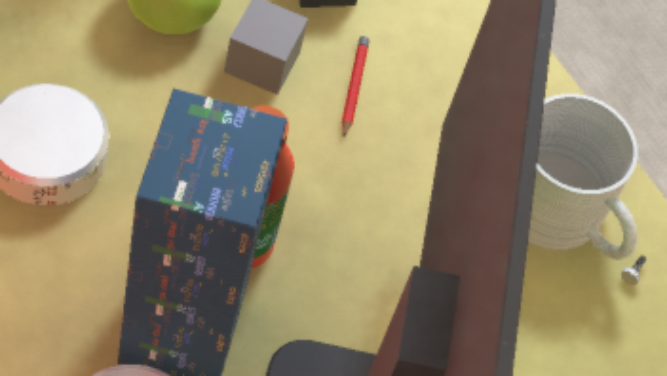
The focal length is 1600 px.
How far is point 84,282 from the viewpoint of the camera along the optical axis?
1111 mm

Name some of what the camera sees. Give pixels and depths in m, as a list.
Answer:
- cube (265, 44): 1.183 m

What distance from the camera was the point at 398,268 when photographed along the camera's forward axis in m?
1.16

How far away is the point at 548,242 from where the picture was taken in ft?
3.86

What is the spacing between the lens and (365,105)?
4.016 feet

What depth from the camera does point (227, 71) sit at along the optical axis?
121.7cm

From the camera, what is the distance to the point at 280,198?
3.492 ft

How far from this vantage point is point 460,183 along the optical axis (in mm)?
934

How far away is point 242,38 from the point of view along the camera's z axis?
1.18 metres
